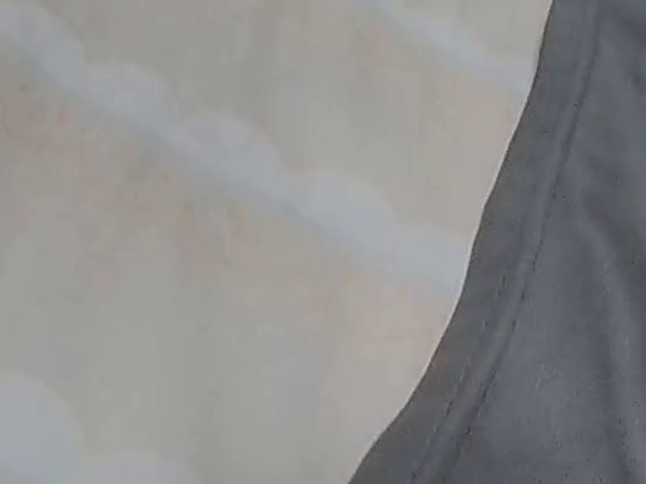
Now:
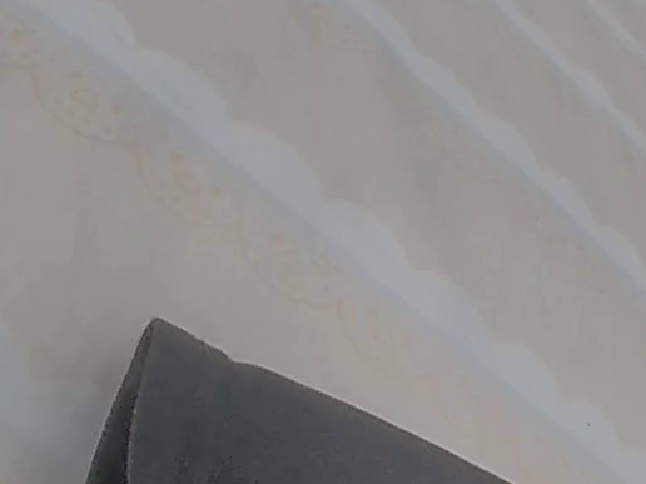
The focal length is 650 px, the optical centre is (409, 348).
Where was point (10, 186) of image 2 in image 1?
out of view
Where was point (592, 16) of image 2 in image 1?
out of view
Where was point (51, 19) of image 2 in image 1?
out of view
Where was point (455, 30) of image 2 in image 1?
out of view
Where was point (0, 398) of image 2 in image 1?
out of view
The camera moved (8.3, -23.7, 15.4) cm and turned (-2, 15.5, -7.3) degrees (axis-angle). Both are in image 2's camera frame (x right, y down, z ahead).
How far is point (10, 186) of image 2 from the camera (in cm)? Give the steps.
In image 1: out of view, so can't triangulate
Estimated depth: about 11.4 cm
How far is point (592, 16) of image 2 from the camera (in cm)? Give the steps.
In image 1: out of view, so can't triangulate
Estimated depth: about 29.7 cm
